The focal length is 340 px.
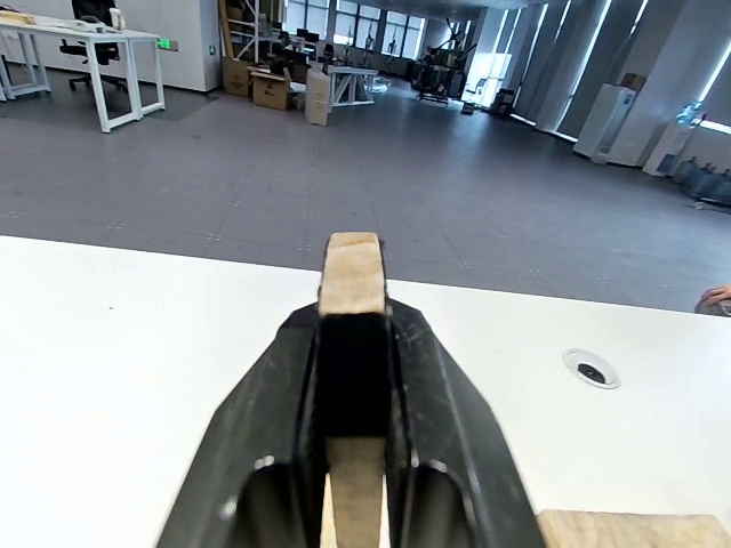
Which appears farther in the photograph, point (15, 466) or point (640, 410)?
point (640, 410)

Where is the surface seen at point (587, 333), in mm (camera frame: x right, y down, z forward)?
(289, 55, 451)

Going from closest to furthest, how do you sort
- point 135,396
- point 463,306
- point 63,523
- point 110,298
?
point 63,523, point 135,396, point 110,298, point 463,306

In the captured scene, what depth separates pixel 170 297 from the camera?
0.370 meters

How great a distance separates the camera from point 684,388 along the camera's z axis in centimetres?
39.6

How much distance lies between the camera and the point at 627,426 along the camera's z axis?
0.336 meters

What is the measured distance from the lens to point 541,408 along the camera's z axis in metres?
0.337

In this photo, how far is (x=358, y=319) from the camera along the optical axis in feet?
0.213

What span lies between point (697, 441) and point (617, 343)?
0.136 m

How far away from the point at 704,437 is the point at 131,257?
648 millimetres

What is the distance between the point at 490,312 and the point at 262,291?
0.290 m

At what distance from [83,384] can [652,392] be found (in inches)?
21.79

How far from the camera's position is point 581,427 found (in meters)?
0.327

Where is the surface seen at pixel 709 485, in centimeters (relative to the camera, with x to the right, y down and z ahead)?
(30.1, 17.0, 29.6)

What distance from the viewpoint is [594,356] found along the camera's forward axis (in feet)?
1.361

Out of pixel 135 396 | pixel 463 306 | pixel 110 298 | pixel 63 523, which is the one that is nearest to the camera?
pixel 63 523

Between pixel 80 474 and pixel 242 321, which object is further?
pixel 242 321

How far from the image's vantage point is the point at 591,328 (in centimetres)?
46.5

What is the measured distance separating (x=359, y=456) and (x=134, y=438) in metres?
0.249

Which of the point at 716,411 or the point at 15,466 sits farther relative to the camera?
the point at 716,411

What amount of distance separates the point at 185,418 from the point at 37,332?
16.9cm

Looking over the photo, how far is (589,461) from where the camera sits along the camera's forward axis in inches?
11.71

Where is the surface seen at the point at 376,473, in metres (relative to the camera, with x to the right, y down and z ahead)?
(0.002, 0.040, 0.076)
